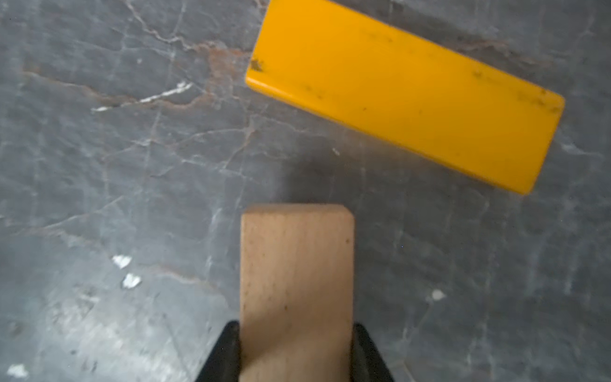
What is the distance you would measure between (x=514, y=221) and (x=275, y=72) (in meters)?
0.092

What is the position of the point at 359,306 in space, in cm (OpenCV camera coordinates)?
(1.8, 3.6, 11.1)

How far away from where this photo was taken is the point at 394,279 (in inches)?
4.33

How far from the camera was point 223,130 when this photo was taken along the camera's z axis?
0.334 feet

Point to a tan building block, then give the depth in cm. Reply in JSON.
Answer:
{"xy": [296, 265], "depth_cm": 8.0}

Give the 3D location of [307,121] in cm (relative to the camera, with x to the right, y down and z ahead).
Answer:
(0.0, -2.2, 10.2)

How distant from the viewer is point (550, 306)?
113mm

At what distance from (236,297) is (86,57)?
0.089 meters

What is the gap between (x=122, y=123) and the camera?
10.1 cm

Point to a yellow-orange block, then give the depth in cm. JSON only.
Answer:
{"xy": [404, 86], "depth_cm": 8.7}

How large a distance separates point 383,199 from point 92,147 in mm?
98

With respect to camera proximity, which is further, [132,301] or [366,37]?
[132,301]

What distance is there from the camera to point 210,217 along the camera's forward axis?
0.347 feet

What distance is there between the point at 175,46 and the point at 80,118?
39 millimetres

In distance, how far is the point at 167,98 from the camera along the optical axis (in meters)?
0.100

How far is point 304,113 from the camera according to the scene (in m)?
0.102

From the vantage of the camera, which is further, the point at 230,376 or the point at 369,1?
the point at 369,1

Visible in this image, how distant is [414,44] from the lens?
0.281ft
